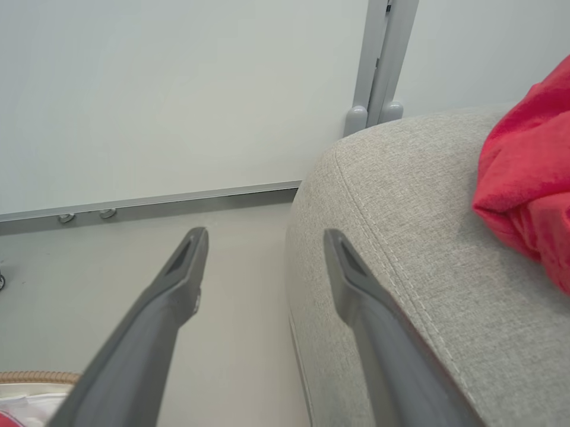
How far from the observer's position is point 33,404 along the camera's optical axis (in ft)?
0.97

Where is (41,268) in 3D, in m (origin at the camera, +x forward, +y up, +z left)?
(0.555, -0.116, 0.508)

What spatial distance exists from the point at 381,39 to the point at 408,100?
0.428 ft

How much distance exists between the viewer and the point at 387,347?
0.07 meters

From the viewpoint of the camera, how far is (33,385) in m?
0.29

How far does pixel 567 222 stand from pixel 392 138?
16.0 centimetres

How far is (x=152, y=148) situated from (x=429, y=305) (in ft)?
1.69

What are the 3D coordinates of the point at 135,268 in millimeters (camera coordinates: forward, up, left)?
(559, -112, 299)

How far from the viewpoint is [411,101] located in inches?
22.22

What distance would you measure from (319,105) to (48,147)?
19.63 inches

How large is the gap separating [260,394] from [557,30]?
762 mm

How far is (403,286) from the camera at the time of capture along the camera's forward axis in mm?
176

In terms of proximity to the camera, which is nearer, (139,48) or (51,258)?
(139,48)

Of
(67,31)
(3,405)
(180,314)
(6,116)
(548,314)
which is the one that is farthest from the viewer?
(6,116)

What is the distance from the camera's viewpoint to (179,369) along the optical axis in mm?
432

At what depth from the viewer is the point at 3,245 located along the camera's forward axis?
59.8 cm

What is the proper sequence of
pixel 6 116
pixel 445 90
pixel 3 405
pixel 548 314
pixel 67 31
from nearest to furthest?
pixel 548 314, pixel 3 405, pixel 67 31, pixel 6 116, pixel 445 90

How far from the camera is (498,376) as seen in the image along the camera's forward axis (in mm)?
132

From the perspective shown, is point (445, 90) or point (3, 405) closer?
point (3, 405)

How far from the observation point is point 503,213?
0.517ft

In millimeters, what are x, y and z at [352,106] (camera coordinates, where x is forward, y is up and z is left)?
(547, 195, -122)

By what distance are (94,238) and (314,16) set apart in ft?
2.02

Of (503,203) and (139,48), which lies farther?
(139,48)
